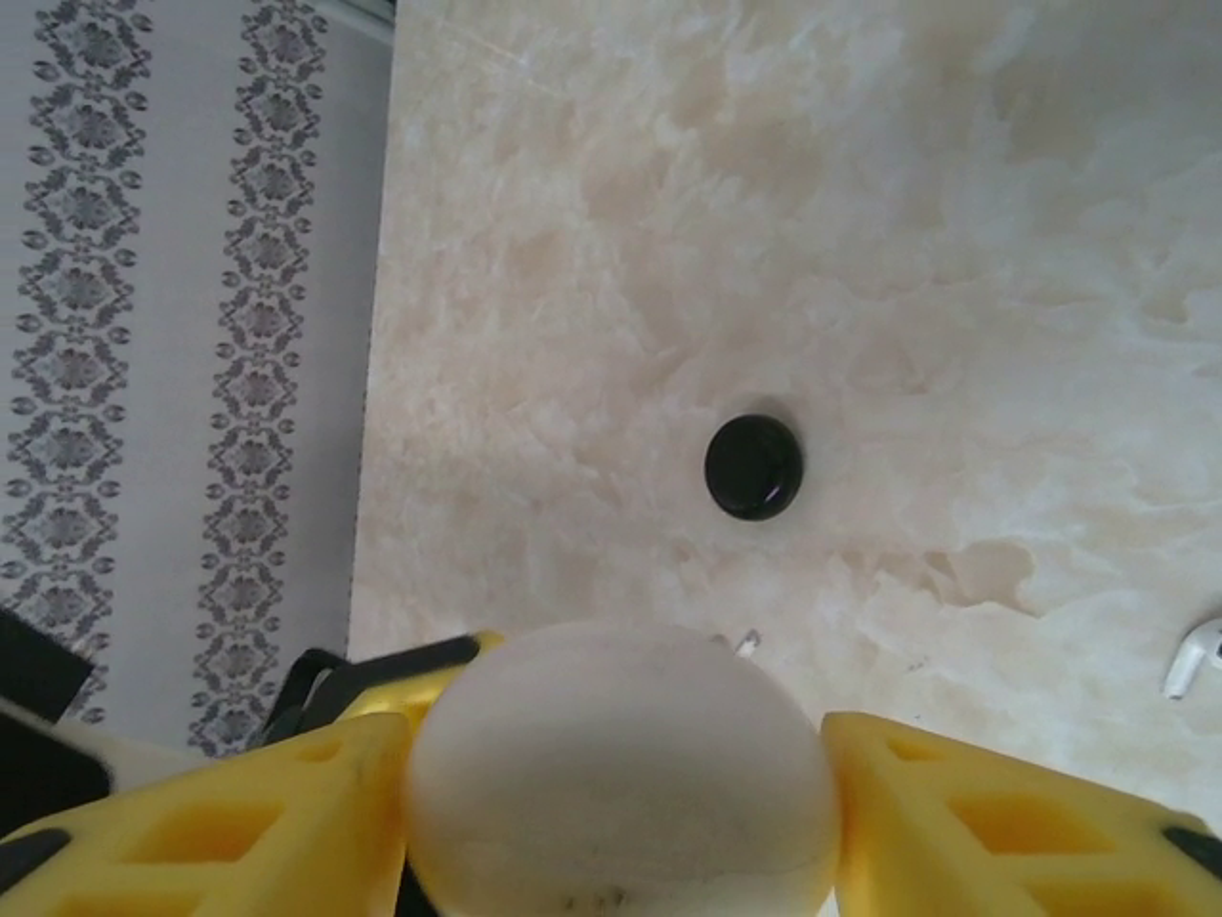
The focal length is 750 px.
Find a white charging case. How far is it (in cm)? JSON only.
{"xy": [621, 765], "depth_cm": 7.8}
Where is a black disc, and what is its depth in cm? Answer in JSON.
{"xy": [757, 467], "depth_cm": 33.8}
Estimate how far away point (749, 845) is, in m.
0.076
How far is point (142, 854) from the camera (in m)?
0.064
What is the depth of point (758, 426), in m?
0.340
